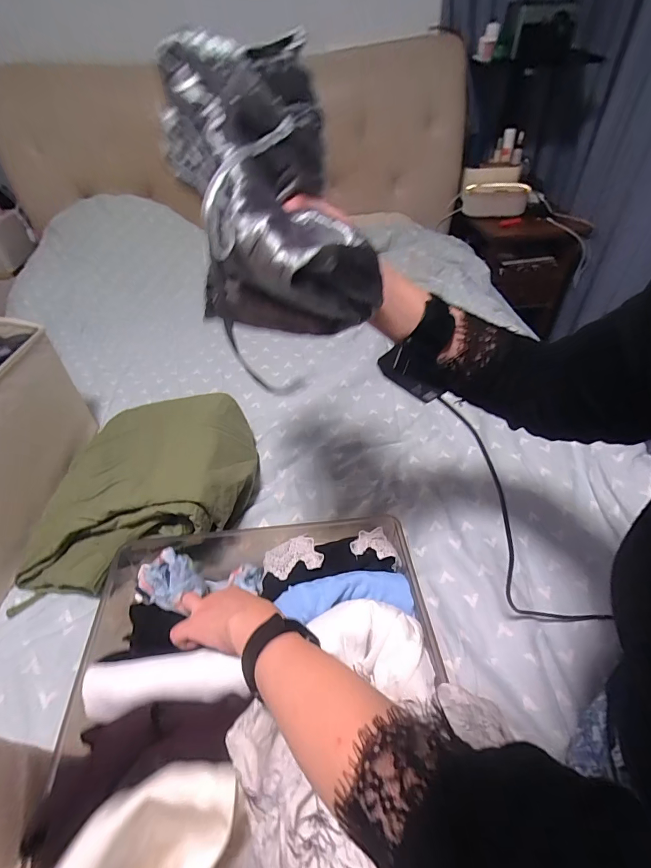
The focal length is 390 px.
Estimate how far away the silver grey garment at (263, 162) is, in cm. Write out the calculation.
Opposite edges: (201, 30), (286, 394)
Actual size ≈ 27.1 cm
Size in the image = √((286 - 201)² + (394 - 30)²) = 374 px
Distance = focal length × actual size / size in the image = 390 × 27.1 / 374 = 28.3 cm
